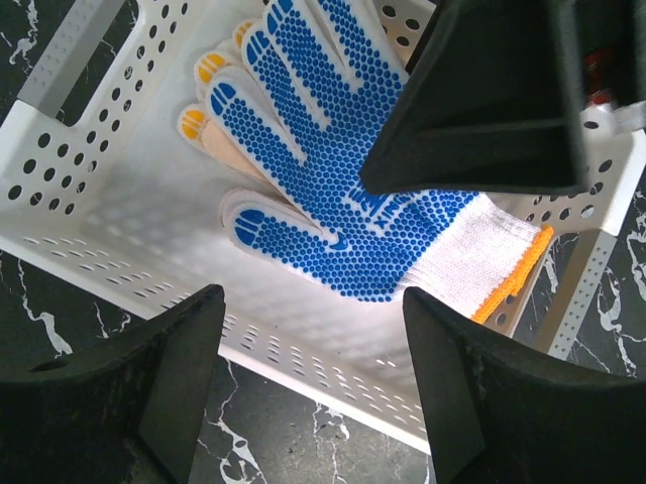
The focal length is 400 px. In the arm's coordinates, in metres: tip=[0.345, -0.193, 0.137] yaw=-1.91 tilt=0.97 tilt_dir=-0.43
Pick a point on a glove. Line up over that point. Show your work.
Glove: pixel (310, 100)
Going straight down, the gripper lands at: (290, 289)
Gap right in the image ≈ 0.006 m
Gap up in the image ≈ 0.111 m
Image right, in the arm's axes = (cos(yaw), sin(yaw)) = (cos(-1.91), sin(-1.91)) = (-0.333, -0.943)
Image up, in the arm's axes = (-sin(yaw), cos(yaw)) = (0.943, -0.333)
Move = gap right × image right + gap up × image up = 0.006 × (-0.333, -0.943) + 0.111 × (0.943, -0.333) = (0.103, -0.043) m
Goal = tip + move = (0.345, -0.193) + (0.103, -0.043) = (0.448, -0.236) m
Distance to move = √(0.103² + (-0.043)²) = 0.112 m
Lined up before moving (within 0.02 m)? 0.112 ≥ 0.02, so no
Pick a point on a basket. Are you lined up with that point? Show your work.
Basket: pixel (119, 221)
Going straight down, the gripper lands at: (290, 289)
Gap right in the image ≈ -0.115 m
Gap up in the image ≈ 0.044 m
Image right, in the arm's axes = (cos(yaw), sin(yaw)) = (cos(-1.91), sin(-1.91)) = (-0.333, -0.943)
Image up, in the arm's axes = (-sin(yaw), cos(yaw)) = (0.943, -0.333)
Move = gap right × image right + gap up × image up = -0.115 × (-0.333, -0.943) + 0.044 × (0.943, -0.333) = (0.080, 0.094) m
Goal = tip + move = (0.345, -0.193) + (0.080, 0.094) = (0.425, -0.099) m
Distance to move = √(0.080² + 0.094²) = 0.123 m
Lined up (within 0.02 m)? 0.123 ≥ 0.02, so no
